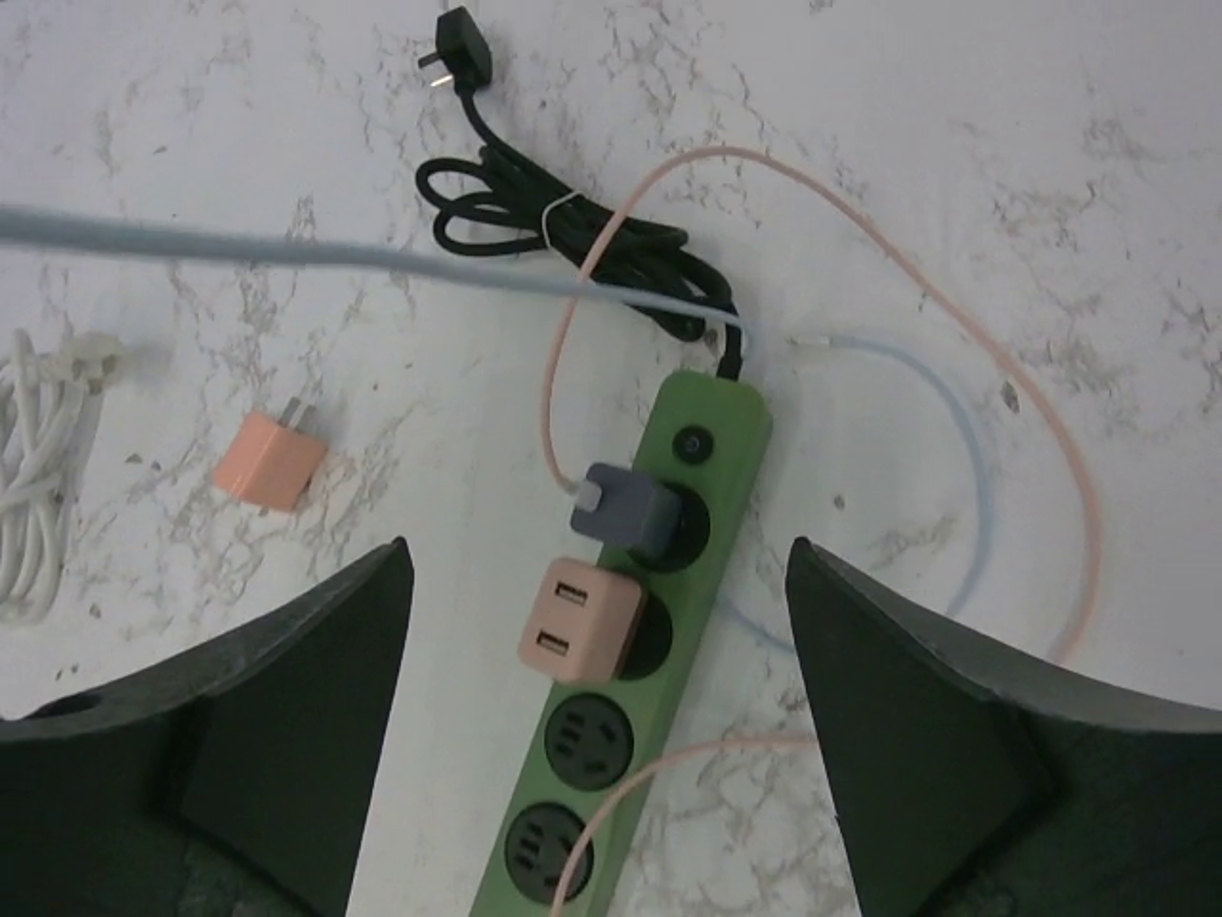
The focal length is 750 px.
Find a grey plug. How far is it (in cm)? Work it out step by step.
Position in the image: (640, 507)
Opposite edges: (615, 549), (642, 472)
Size in pixels = √((642 - 615)² + (549 - 472)²) = 82 px
Physical size ≈ 3.0 cm
Distance from the camera = focal length × physical size / size in pixels = 750 × 3.0 / 82 = 27.4 cm
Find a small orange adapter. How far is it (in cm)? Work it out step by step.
Position in the image: (272, 461)
Opposite edges: (239, 432), (312, 476)
Size in pixels = √((312 - 239)² + (476 - 432)²) = 85 px
Physical size ≈ 4.3 cm
Distance from the camera = focal length × physical size / size in pixels = 750 × 4.3 / 85 = 37.9 cm
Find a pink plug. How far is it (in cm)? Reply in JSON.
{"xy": [589, 621], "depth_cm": 25.5}
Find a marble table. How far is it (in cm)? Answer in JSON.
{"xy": [993, 172], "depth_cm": 32.8}
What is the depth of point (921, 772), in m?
0.088
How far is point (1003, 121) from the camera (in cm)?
33.2
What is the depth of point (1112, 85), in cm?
32.1
